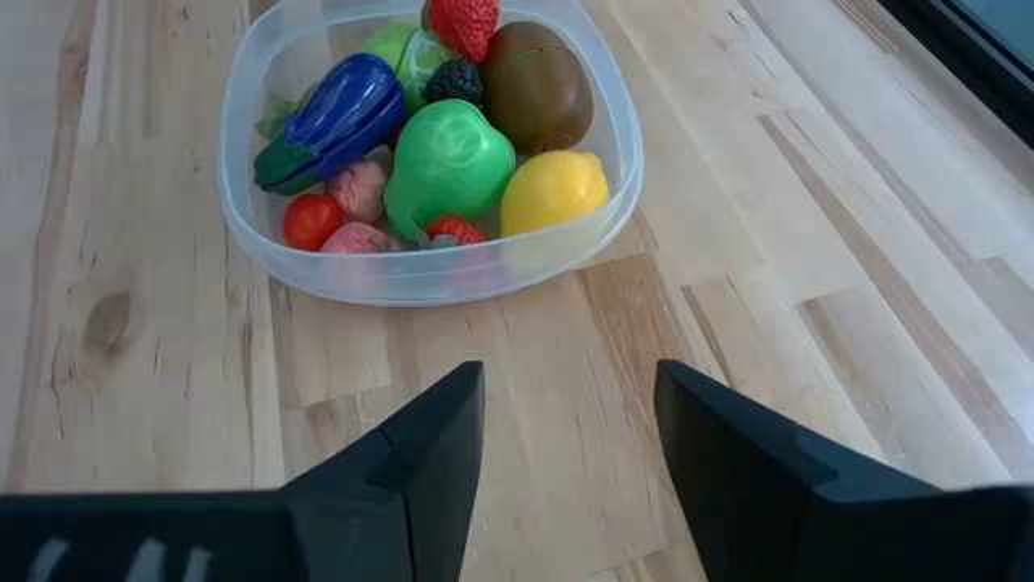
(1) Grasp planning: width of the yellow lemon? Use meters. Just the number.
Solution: 0.029
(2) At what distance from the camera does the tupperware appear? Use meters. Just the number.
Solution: 0.199
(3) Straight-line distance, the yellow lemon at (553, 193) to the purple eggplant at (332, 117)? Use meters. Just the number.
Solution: 0.092
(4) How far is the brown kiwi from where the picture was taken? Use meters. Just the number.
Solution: 0.226
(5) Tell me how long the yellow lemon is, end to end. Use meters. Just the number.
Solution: 0.044
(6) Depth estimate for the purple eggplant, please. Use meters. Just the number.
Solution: 0.206
